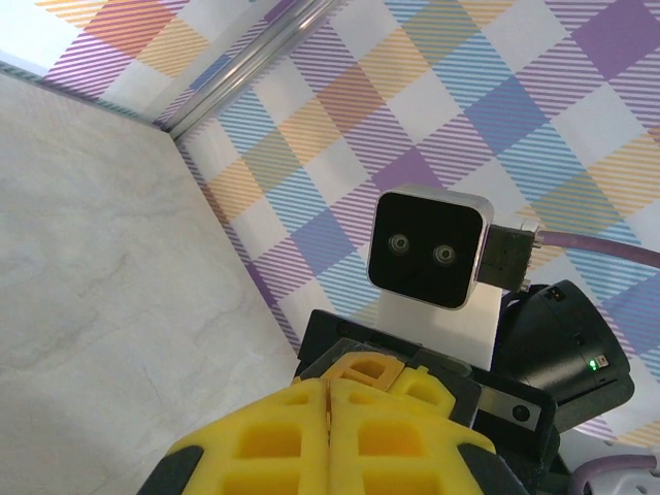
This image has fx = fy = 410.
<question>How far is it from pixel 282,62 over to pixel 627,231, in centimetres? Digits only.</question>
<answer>61.0</answer>
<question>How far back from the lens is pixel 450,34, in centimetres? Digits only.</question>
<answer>63.2</answer>
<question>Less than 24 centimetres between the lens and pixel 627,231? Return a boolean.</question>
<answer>false</answer>
